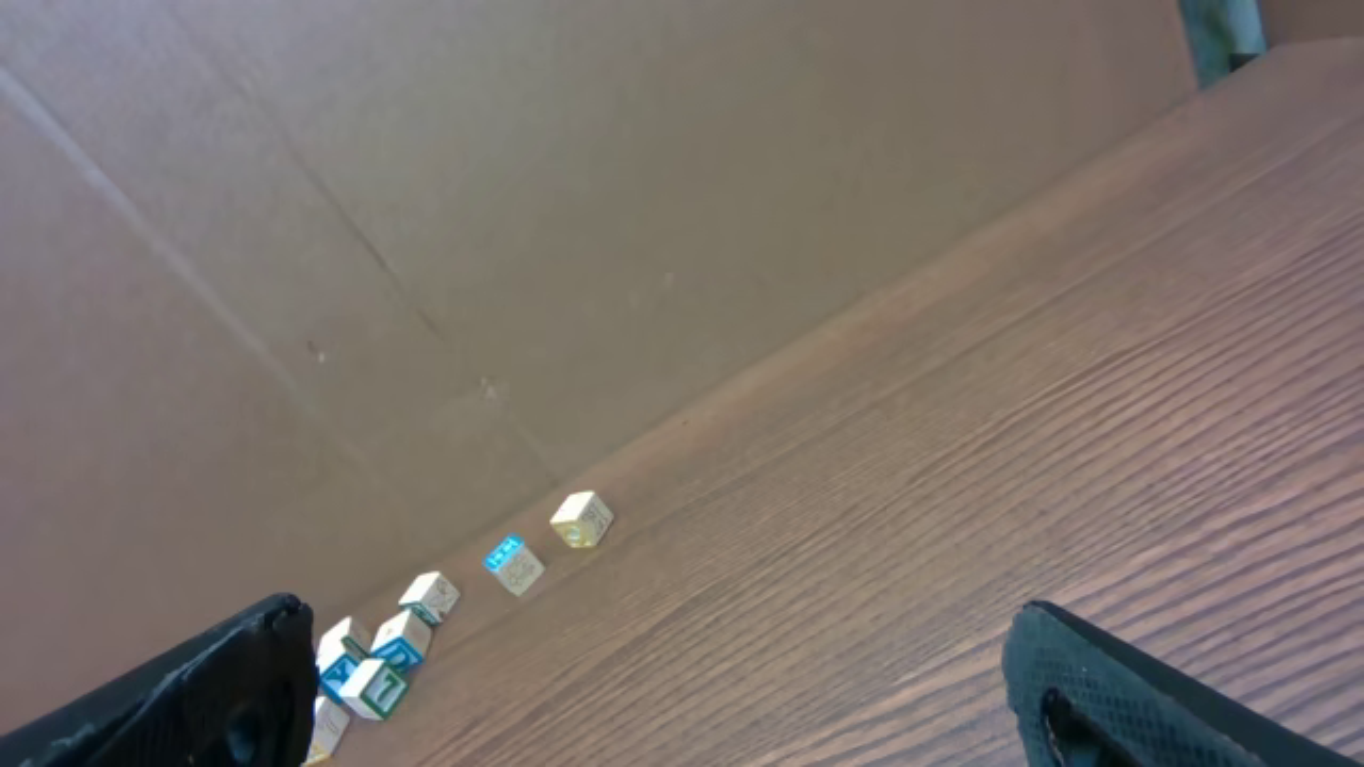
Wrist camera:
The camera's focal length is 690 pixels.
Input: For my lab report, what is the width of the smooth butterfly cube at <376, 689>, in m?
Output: Roughly 0.039 m.
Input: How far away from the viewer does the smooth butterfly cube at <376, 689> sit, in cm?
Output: The smooth butterfly cube at <376, 689> sits about 49.1 cm away.
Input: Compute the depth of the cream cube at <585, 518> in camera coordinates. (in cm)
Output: About 52.3 cm from the camera.
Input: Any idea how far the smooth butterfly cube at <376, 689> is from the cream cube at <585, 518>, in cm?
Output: Just about 18.9 cm.
